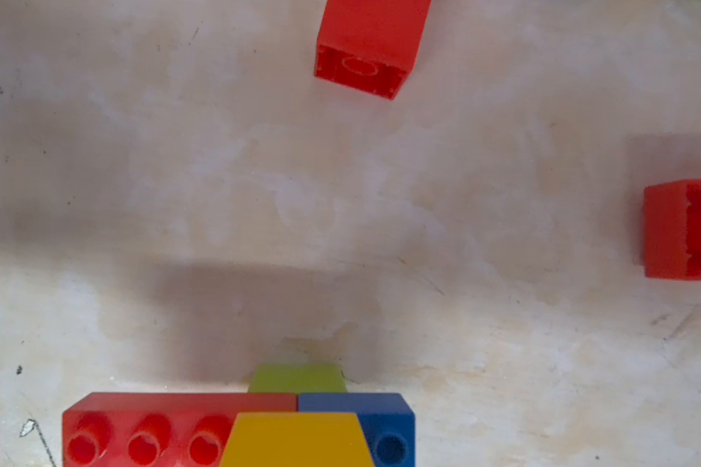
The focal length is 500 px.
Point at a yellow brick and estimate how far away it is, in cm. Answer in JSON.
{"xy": [282, 445], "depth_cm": 10.7}
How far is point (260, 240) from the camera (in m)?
0.183
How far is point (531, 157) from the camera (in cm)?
18.2
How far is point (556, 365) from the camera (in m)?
0.185
